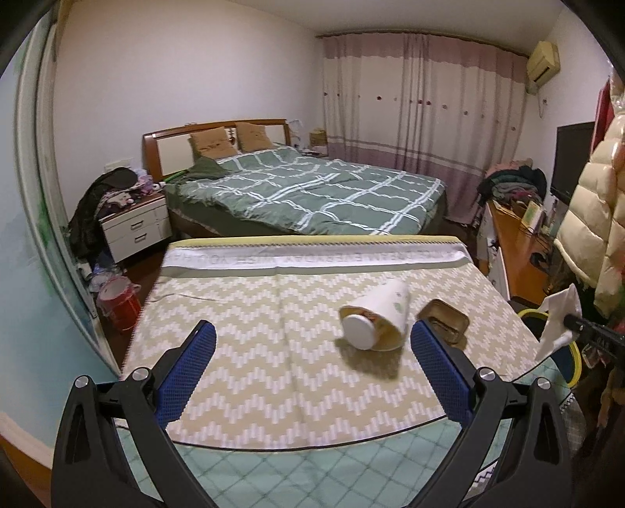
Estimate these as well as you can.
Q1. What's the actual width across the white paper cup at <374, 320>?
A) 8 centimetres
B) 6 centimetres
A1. A

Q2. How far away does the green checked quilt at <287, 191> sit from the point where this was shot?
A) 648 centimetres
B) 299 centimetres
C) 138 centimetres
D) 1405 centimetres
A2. C

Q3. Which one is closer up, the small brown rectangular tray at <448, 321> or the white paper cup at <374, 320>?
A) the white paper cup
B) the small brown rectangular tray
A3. A

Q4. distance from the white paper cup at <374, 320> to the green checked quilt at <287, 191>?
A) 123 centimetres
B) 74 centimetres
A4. A

